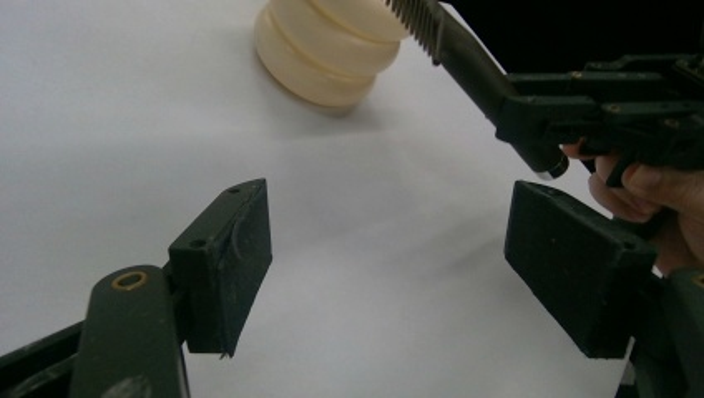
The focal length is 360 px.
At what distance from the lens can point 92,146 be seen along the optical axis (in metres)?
0.18

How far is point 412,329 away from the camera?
218mm

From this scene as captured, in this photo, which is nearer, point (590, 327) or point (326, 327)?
point (590, 327)

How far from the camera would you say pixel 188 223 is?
7.12 inches

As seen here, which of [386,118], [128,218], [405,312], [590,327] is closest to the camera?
[590,327]

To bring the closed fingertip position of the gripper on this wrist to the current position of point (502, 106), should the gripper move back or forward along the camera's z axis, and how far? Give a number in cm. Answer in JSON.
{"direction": "forward", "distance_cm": 6.4}

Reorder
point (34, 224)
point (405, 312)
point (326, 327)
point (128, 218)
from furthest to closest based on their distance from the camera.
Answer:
point (405, 312) → point (326, 327) → point (128, 218) → point (34, 224)

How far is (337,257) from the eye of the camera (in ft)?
0.71

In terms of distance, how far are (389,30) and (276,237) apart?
0.14 m

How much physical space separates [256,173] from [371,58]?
11.0cm

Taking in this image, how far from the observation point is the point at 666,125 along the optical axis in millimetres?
155

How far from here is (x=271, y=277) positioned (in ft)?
0.62

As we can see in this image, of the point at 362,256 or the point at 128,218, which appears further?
the point at 362,256

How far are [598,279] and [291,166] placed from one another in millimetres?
193

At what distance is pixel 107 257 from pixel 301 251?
93mm

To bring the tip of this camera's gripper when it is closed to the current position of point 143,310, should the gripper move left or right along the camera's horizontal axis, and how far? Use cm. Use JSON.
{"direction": "left", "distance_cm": 4.4}

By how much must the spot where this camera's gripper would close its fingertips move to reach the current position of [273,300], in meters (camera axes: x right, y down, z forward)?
(-0.050, 0.050, 0.071)

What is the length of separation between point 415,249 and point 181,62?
7.93 inches

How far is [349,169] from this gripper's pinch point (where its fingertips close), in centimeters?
15.3

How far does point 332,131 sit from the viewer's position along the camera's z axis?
274mm

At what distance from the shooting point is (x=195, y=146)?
0.21m

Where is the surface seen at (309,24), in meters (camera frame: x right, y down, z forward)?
(-0.027, -0.111, 0.226)

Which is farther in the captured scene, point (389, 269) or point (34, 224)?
point (389, 269)

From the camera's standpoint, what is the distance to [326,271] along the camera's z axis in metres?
0.21

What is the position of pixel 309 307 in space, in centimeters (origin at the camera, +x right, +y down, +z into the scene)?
(-2.3, 5.8, 19.2)

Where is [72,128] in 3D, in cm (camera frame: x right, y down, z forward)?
(-13.7, -3.5, 17.5)

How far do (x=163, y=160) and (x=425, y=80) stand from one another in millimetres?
302
